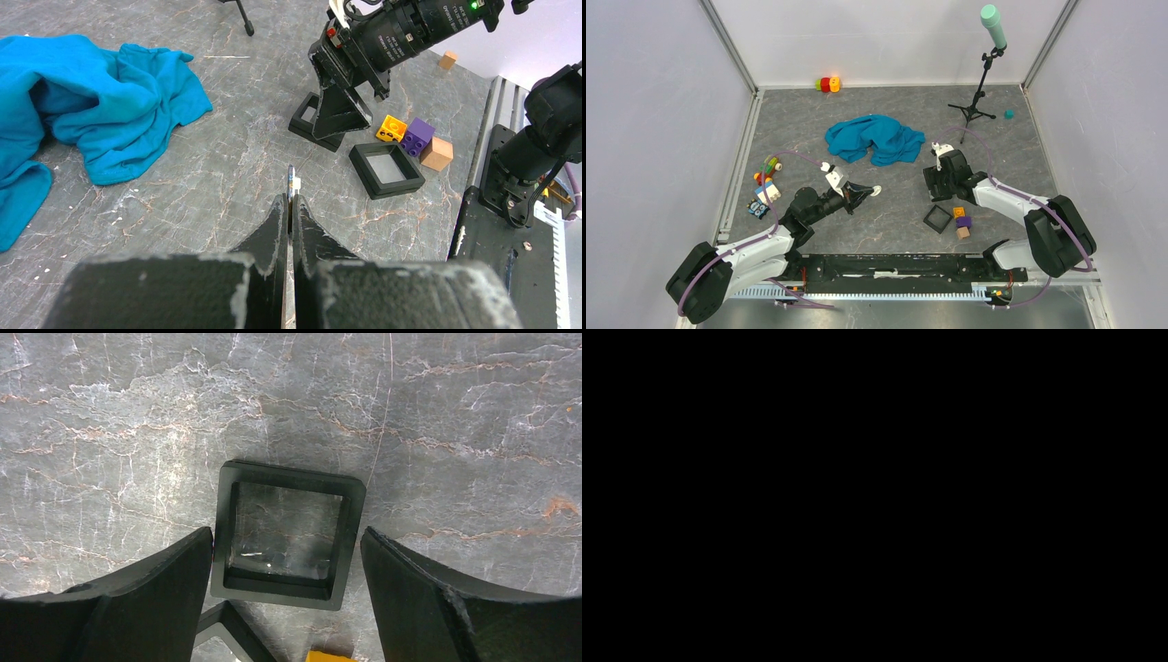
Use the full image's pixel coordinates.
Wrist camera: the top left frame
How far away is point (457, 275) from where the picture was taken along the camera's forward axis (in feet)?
0.10

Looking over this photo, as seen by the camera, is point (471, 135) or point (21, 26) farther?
point (471, 135)

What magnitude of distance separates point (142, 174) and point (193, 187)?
0.169 ft

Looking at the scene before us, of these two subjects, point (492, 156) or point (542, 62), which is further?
point (542, 62)

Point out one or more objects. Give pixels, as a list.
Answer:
- brooch [291, 181]

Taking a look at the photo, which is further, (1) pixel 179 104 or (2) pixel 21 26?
(2) pixel 21 26

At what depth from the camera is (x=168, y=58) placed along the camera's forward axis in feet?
1.20

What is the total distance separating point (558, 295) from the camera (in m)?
0.32

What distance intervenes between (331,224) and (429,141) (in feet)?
0.62

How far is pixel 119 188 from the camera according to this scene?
280 millimetres

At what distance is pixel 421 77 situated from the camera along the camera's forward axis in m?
0.56

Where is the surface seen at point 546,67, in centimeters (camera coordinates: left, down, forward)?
(-50.4, -19.7, 58.9)

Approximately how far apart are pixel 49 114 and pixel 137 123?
69 mm

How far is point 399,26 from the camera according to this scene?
0.27m

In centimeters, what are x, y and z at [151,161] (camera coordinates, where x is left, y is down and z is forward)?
(14.8, -0.5, 30.4)

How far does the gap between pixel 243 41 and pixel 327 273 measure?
0.51m

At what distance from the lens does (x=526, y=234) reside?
14.40 inches

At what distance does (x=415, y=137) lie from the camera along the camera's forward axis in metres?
0.39
